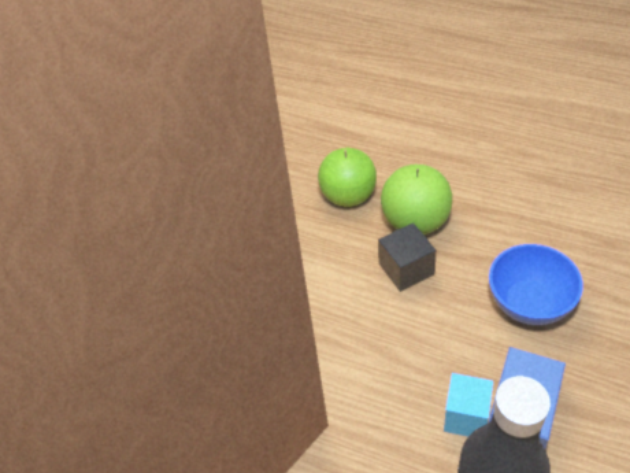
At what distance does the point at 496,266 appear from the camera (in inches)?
28.73

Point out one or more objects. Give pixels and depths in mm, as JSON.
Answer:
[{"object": "bowl", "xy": [534, 284], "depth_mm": 744}, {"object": "cube", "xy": [407, 257], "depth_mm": 731}, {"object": "block", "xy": [467, 405], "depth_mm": 626}]

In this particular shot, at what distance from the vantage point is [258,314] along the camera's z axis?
18.59 inches

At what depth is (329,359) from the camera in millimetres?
714

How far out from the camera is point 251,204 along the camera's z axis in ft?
1.33

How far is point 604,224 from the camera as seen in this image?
0.79m

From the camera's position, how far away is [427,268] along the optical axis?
2.460 ft

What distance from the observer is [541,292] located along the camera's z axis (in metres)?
0.74

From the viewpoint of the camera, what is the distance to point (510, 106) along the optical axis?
92.1 cm
